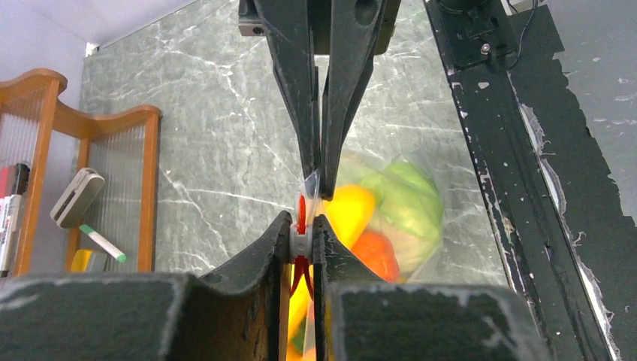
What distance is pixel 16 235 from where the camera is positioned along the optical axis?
0.387 m

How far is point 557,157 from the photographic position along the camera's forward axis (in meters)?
0.335

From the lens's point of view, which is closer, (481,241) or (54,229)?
(481,241)

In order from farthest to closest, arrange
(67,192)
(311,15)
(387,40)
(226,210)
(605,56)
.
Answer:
1. (67,192)
2. (226,210)
3. (605,56)
4. (387,40)
5. (311,15)

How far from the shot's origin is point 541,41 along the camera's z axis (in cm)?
36.8

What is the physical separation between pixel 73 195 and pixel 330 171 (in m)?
0.586

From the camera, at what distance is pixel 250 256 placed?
0.093 meters

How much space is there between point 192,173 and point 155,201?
8.2cm

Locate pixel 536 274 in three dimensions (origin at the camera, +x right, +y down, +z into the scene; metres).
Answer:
(0.219, 0.091, 0.321)

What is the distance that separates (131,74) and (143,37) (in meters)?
0.083

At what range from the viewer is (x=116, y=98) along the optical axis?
642mm

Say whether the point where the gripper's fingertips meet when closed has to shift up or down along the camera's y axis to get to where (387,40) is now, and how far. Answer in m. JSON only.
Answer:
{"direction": "up", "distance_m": 0.089}

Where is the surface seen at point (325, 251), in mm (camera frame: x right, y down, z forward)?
(2, 21, 98)

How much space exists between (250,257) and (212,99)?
0.505 metres

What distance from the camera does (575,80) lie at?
0.347 meters

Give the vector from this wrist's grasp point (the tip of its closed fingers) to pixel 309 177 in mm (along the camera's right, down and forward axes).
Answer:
(3, -20, -7)

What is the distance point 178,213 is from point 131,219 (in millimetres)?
97

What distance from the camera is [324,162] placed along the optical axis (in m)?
0.139

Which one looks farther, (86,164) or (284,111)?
(86,164)

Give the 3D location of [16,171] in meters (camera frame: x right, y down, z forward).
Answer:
(-0.383, -0.014, 0.407)

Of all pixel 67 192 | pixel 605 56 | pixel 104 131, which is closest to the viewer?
pixel 605 56

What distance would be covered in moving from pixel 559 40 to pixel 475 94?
0.340ft

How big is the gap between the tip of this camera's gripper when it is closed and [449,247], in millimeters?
263

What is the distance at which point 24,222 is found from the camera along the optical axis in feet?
1.286

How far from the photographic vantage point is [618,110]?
0.326m

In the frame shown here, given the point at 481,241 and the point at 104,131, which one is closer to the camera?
the point at 481,241

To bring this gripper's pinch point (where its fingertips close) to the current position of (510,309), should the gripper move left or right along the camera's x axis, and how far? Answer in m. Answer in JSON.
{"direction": "right", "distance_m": 0.025}
